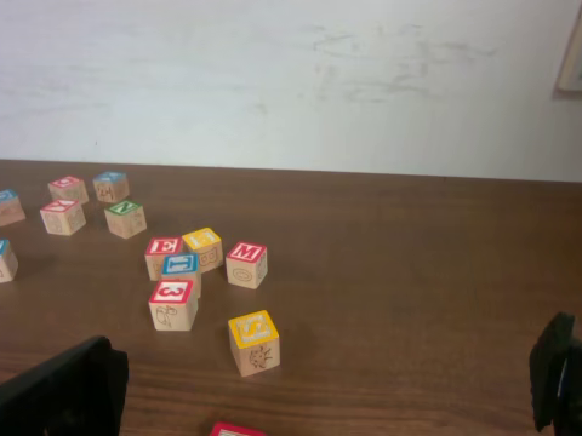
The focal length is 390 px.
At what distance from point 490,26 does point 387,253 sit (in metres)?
0.342

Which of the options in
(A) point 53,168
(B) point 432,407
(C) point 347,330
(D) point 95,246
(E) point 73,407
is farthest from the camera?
(A) point 53,168

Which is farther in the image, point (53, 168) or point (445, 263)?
point (53, 168)

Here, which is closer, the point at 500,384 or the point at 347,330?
the point at 500,384

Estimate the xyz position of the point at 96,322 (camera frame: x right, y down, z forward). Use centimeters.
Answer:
(-16.5, 8.9, 34.2)

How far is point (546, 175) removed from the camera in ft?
1.983

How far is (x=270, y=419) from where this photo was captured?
0.863 feet

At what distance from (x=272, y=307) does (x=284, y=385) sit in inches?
3.29

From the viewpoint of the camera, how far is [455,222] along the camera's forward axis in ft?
1.618

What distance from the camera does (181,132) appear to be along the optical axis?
613 millimetres

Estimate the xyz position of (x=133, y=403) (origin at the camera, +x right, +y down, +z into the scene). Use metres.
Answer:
(-0.107, 0.128, 0.274)

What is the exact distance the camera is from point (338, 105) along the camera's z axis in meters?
0.575

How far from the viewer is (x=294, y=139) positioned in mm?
606

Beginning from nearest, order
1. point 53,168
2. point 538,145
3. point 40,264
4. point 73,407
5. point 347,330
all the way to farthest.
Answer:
point 73,407 → point 347,330 → point 40,264 → point 538,145 → point 53,168

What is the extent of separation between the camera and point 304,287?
1.249 ft

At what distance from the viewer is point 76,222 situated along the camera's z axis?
0.467m

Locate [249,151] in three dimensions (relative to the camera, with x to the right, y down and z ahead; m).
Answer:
(-0.065, -0.104, 0.622)

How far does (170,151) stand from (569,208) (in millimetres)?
594

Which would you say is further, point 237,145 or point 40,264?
point 237,145

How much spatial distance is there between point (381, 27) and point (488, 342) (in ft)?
1.349

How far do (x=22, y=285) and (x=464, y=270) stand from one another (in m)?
0.439

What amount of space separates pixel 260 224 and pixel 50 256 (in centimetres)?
22.7

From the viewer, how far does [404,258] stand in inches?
16.67
